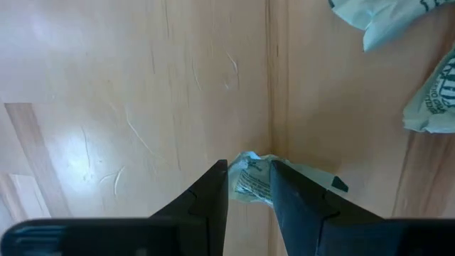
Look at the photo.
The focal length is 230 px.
| left/right shift for the pale green sachet at pixel 429,112 | right: 6.1 cm |
